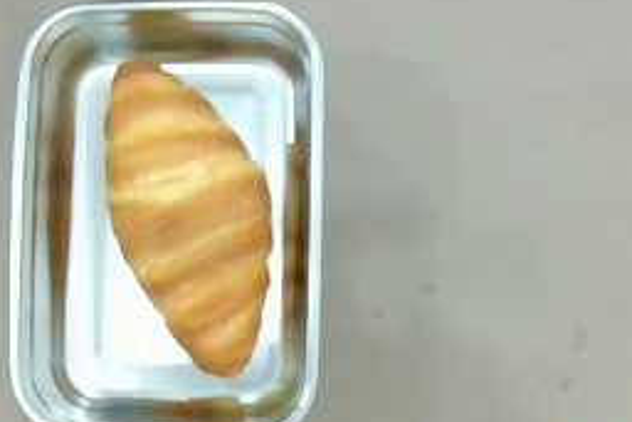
the croissant at [186, 186] width (real)	6.7 cm
the croissant at [186, 186] size along longest axis	11.8 cm
distance from camera to the croissant at [186, 186]	36.6 cm
